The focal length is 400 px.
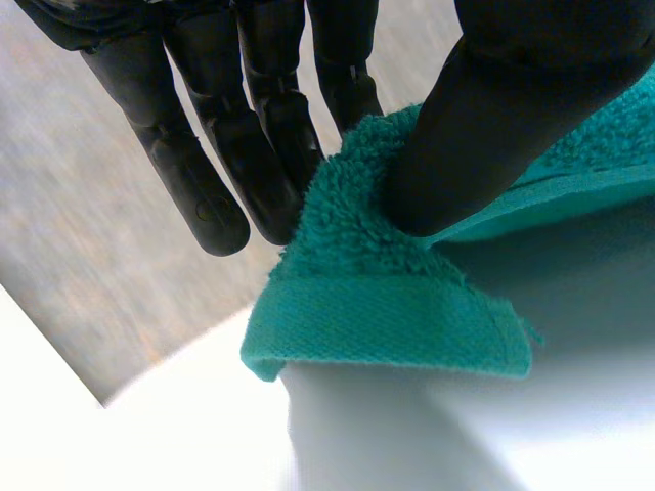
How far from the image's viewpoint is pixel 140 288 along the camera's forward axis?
53.8 centimetres

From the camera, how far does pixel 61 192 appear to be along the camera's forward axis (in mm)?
500

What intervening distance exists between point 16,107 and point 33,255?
7.03 inches

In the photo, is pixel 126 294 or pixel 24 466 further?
pixel 126 294

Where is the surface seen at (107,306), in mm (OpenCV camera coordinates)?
(-293, 76, 530)

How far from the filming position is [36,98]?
48.0cm

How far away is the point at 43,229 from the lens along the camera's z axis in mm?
500

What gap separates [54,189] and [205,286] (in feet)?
0.72

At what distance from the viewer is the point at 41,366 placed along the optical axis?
0.47 meters

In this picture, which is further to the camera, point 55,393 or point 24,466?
point 55,393

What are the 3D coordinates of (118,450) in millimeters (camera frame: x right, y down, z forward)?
(-198, 191, 376)

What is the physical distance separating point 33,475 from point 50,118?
15.48 inches

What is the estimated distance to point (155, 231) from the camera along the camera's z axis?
53.3cm

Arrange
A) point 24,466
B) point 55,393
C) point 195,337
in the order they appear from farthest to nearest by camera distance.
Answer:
point 195,337 → point 55,393 → point 24,466

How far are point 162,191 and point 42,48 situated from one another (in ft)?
0.69

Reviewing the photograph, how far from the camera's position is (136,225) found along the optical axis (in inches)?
20.73

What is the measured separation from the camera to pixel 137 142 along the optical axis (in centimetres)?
51.4

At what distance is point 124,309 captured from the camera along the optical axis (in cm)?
53.6

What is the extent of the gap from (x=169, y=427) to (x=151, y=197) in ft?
0.97

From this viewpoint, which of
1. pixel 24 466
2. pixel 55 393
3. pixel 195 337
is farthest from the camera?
pixel 195 337

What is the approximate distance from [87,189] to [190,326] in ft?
0.73

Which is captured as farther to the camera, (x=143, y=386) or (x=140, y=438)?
(x=143, y=386)

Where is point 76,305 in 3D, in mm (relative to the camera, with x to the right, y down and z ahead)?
(-329, 74, 520)
